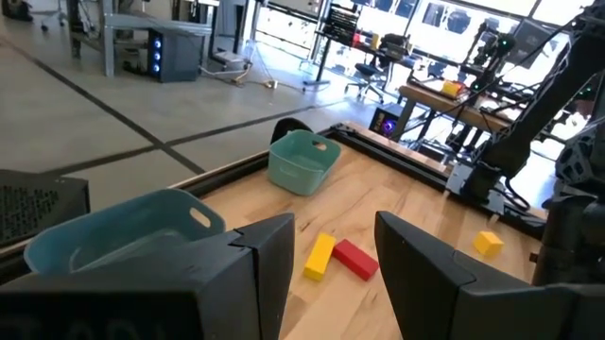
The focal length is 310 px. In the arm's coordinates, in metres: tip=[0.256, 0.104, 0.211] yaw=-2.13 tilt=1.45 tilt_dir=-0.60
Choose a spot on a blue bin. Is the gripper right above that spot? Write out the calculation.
Blue bin: pixel (147, 225)
Going straight down, the gripper lands: below the image
Offset right in the image ~ -0.144 m
Offset up in the image ~ 0.199 m
Image right, in the arm's axes = (cos(yaw), sin(yaw)) = (cos(-2.13), sin(-2.13)) = (-0.531, -0.848)
Image up, in the arm's axes = (-sin(yaw), cos(yaw)) = (0.848, -0.531)
Move = offset right * image right + offset up * image up = -0.144 * (-0.531, -0.848) + 0.199 * (0.848, -0.531) = (0.245, 0.016) m
New position = tip + move = (0.256, 0.104) + (0.245, 0.016) = (0.501, 0.120) m
Distance to move = sqrt(0.245**2 + 0.016**2) = 0.246 m
Lined up (within 0.02 m)? 0.246 >= 0.02, so no
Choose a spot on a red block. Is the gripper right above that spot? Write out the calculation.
Red block: pixel (347, 253)
Going straight down, the gripper lands: below the image
Offset right in the image ~ 0.108 m
Offset up in the image ~ 0.233 m
Image right, in the arm's axes = (cos(yaw), sin(yaw)) = (cos(-2.13), sin(-2.13)) = (-0.531, -0.848)
Image up, in the arm's axes = (-sin(yaw), cos(yaw)) = (0.848, -0.531)
Move = offset right * image right + offset up * image up = 0.108 * (-0.531, -0.848) + 0.233 * (0.848, -0.531) = (0.140, -0.215) m
New position = tip + move = (0.256, 0.104) + (0.140, -0.215) = (0.396, -0.111) m
Distance to move = sqrt(0.140**2 + (-0.215)**2) = 0.257 m
Lined up (within 0.02 m)? 0.257 >= 0.02, so no
